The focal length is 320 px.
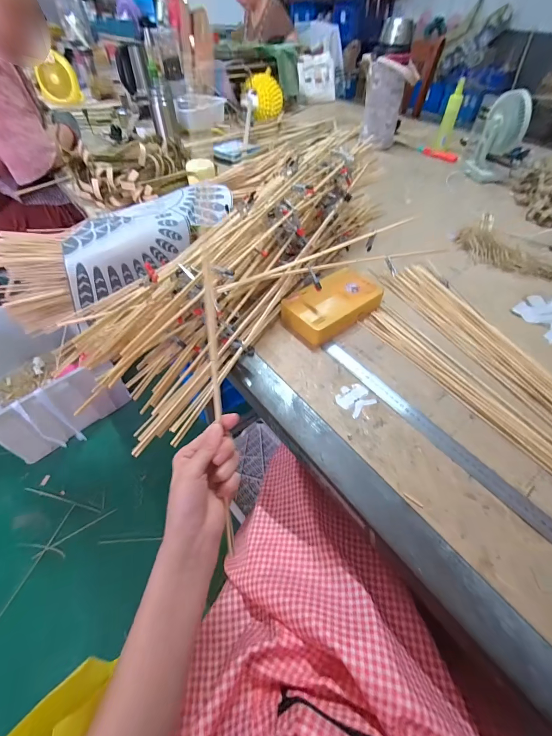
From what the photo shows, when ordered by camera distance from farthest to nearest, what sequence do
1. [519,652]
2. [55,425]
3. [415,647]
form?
[55,425], [415,647], [519,652]

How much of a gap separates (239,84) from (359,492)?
68.91 inches

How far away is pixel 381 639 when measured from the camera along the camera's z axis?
0.356 m

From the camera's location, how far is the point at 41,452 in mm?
1082

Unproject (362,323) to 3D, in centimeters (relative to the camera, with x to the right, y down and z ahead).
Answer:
(16.4, -8.5, 60.0)

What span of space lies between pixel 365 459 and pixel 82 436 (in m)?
1.079

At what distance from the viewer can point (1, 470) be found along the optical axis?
1.093 meters

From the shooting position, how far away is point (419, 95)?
5.501 feet

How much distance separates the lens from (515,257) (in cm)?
73.8

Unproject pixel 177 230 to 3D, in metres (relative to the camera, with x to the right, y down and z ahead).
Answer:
(-0.202, -0.284, 0.650)

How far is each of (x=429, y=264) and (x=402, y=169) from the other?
0.569 m

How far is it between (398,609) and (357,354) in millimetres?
366

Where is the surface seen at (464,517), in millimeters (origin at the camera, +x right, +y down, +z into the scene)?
(228, 181, 382)

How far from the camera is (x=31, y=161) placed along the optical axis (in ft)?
3.221

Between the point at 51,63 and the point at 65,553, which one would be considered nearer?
the point at 65,553

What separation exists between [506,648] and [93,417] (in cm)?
125.7

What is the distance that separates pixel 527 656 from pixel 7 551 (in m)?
1.335

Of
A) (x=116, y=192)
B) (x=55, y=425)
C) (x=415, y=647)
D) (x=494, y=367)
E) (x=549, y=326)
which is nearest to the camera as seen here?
(x=415, y=647)

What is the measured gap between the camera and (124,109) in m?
1.376

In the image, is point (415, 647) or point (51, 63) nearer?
point (415, 647)

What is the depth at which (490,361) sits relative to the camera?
0.531m

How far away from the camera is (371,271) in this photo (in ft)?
2.339
